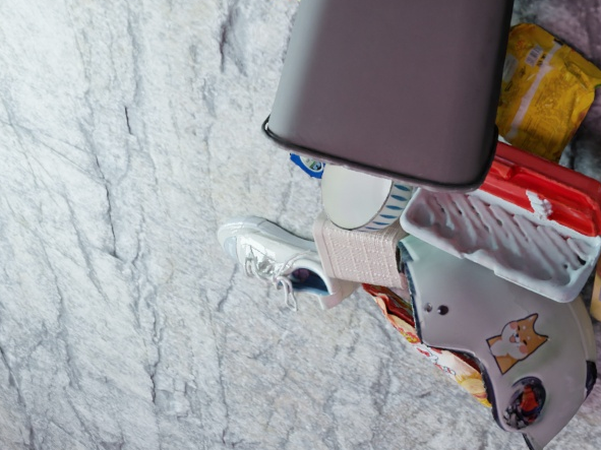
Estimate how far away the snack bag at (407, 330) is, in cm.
114.0
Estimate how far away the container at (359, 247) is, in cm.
111.3
